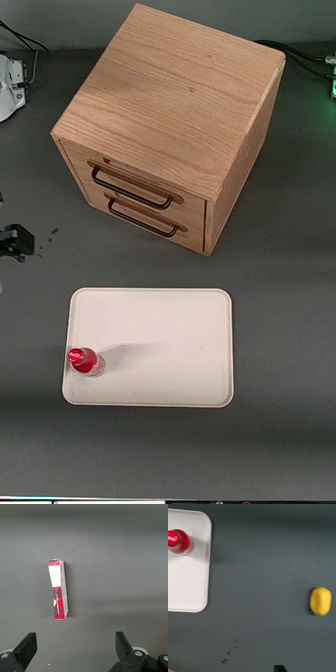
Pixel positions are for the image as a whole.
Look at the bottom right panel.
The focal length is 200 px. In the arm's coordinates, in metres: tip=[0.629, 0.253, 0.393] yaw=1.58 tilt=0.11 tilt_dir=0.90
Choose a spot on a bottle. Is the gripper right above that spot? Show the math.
Bottle: at (176, 542)
Going straight down, the gripper lands at: (210, 592)
Gap right in the image ~ -0.057 m
Gap up in the image ~ 0.120 m
Image right, in the arm's axes = (cos(yaw), sin(yaw)) = (cos(1.58), sin(1.58)) = (-0.009, 1.000)
Image up, in the arm's axes = (-sin(yaw), cos(yaw)) = (-1.000, -0.009)
Move = gap right * image right + gap up * image up = -0.057 * (-0.009, 1.000) + 0.120 * (-1.000, -0.009) = (-0.119, -0.058) m
Target = tip + move = (0.629, 0.253) + (-0.119, -0.058) = (0.510, 0.195) m
Length of the move = sqrt((-0.119)**2 + (-0.058)**2) = 0.132 m
Lined up (within 0.02 m)? 0.132 >= 0.02, so no
